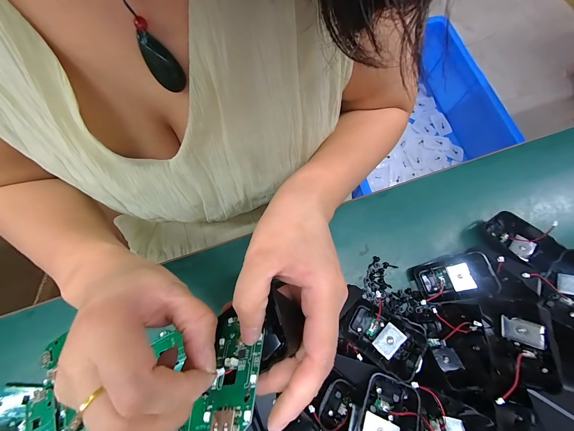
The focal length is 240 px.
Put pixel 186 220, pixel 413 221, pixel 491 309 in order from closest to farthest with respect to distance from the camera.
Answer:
pixel 186 220 < pixel 491 309 < pixel 413 221

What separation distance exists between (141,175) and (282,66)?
0.119 m

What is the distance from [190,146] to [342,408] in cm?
26.5

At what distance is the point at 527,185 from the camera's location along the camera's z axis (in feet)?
1.038

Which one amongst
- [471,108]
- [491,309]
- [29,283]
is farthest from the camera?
[29,283]

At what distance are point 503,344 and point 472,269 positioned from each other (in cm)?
7.1

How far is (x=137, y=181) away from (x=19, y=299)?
913mm

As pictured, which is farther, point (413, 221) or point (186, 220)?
point (413, 221)

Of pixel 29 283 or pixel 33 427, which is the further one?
pixel 29 283

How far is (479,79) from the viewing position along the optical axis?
619 millimetres

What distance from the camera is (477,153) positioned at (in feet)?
2.158

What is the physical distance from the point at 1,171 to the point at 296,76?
264 mm

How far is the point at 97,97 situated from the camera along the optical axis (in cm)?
14.6

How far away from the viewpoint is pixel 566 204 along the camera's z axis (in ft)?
1.034

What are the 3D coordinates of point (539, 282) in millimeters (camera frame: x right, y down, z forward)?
(249, 66, 240)

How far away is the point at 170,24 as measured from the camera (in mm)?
125

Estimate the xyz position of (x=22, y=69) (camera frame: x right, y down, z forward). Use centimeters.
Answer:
(-13.0, -7.2, 12.0)

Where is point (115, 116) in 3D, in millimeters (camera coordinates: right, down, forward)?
(-112, -64, 158)

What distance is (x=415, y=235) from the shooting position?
30.4 centimetres

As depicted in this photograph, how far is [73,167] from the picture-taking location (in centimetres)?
17.5

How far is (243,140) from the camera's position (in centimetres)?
16.8

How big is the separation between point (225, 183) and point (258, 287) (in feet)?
0.294

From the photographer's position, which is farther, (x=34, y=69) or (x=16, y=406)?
(x=16, y=406)
